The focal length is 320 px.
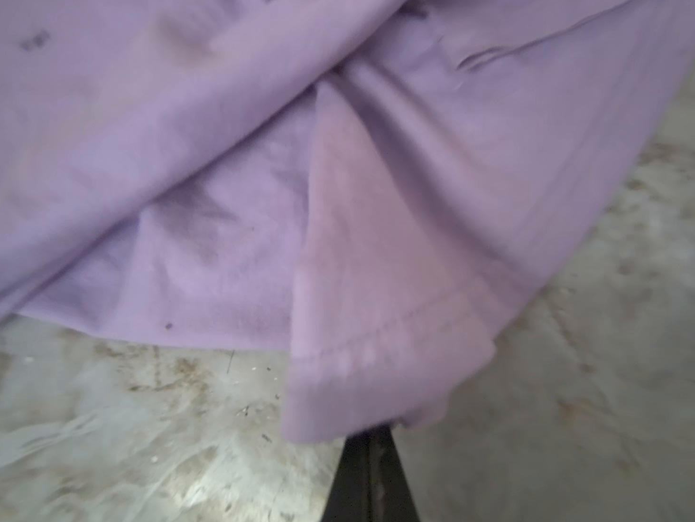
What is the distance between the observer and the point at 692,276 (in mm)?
107

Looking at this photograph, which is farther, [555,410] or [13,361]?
[13,361]

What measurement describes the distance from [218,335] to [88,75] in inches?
6.01

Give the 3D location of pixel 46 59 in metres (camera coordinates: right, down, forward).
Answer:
(-0.163, -0.103, 0.183)

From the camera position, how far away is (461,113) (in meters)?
0.128

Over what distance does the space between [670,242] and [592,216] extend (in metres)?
0.028

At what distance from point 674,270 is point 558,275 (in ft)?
0.132

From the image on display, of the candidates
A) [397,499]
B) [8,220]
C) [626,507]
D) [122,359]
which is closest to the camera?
[397,499]

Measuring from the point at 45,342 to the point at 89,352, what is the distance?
2.3 centimetres

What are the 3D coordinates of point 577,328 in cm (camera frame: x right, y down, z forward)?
(8.4, 2.3, 11.2)

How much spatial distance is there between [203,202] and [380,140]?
0.076m

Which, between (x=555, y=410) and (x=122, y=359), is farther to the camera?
(x=122, y=359)

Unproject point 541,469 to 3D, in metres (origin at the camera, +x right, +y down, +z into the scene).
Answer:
(0.067, 0.067, 0.107)

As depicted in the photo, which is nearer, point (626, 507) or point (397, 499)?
point (397, 499)

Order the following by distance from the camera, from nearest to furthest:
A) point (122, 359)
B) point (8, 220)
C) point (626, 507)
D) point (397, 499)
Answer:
point (397, 499)
point (626, 507)
point (8, 220)
point (122, 359)

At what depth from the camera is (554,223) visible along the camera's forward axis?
0.384 ft

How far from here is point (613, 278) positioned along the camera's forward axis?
0.367ft

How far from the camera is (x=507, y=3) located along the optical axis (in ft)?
0.432

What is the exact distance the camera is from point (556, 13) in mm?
128

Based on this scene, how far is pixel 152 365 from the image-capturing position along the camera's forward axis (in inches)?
5.59

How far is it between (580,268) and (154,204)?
165 millimetres

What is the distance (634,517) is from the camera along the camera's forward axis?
10.0 centimetres

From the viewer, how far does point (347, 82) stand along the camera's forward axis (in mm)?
129
